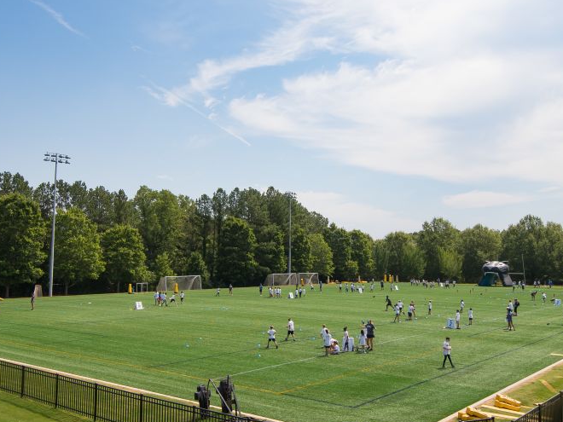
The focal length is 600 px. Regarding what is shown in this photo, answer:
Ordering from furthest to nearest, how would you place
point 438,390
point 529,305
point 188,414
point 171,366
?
point 529,305, point 171,366, point 438,390, point 188,414

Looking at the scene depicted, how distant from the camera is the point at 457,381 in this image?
2437 centimetres

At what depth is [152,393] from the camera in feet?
71.6

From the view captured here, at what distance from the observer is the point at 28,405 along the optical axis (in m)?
19.7

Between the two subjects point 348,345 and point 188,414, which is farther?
point 348,345

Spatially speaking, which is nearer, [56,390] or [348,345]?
[56,390]

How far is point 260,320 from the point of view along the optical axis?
47142 mm

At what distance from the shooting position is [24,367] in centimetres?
2084

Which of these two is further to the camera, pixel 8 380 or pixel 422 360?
pixel 422 360

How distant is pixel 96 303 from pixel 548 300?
1958 inches

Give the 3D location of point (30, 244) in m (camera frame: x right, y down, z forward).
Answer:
(-30.86, 4.08, 75.59)

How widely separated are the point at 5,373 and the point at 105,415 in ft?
19.4

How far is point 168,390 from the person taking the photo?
2232 centimetres

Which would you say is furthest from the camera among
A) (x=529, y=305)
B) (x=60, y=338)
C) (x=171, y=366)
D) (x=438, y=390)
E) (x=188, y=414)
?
(x=529, y=305)

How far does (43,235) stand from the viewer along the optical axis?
255 feet

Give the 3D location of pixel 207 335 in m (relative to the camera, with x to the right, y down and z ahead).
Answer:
(-4.52, 7.69, 37.71)

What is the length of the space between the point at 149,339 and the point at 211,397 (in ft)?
54.4

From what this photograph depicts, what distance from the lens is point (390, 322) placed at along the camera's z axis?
45906mm

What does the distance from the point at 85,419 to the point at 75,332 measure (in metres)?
21.8

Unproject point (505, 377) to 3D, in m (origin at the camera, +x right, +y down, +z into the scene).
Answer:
(9.35, 6.93, 25.07)

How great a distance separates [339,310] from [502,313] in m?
14.4

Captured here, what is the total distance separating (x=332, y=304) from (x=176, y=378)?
3996 cm

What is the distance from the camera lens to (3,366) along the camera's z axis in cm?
2195
